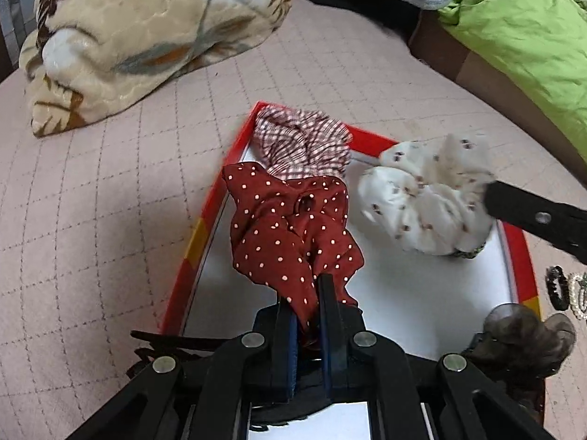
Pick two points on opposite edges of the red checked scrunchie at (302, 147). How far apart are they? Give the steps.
Real size ≈ 7.0 cm
Opposite edges: (252, 138), (350, 154)
Size in pixels = sqrt((350 - 252)^2 + (154 - 138)^2) = 99 px
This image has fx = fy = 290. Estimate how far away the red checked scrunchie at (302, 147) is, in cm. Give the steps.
Depth = focal length * real size / size in pixels = 290 * 7.0 / 99 = 20.5 cm
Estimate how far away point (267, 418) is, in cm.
10.1
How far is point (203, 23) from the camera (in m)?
0.221
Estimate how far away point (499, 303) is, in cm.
20.1
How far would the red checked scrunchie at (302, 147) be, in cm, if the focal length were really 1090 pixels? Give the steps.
Depth = focal length * real size / size in pixels = 1090 * 7.0 / 99 = 77.1 cm
